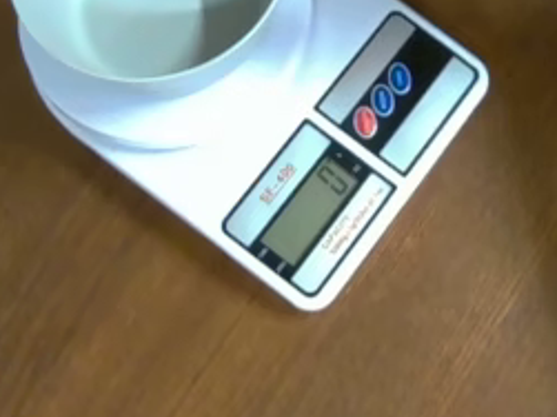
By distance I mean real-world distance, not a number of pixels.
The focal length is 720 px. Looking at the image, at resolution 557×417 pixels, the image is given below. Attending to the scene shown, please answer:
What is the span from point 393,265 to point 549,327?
8.0cm

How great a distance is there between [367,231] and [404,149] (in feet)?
0.147

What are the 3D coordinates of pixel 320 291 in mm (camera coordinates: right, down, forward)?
(20, 38, 335)

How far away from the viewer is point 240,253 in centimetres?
33.7

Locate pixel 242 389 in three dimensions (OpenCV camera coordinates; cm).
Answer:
(-1.6, 8.4, 34.3)

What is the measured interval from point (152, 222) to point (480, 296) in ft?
0.542

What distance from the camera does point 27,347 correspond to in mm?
356

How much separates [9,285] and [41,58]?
0.365 feet

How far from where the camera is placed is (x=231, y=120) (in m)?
0.339

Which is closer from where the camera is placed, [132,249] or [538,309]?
[538,309]

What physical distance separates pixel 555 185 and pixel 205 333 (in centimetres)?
18.8

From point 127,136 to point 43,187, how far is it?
0.065 metres

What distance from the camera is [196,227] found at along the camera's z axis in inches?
13.39

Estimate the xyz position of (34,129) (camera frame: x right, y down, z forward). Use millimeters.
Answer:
(-126, -41, 383)

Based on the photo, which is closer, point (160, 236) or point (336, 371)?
point (336, 371)

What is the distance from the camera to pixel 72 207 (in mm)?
371

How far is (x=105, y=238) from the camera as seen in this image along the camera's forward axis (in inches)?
14.38

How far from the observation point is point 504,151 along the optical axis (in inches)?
14.15

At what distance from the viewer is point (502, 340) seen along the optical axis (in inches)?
13.32

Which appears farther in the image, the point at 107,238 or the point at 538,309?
the point at 107,238

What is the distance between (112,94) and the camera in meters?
0.339
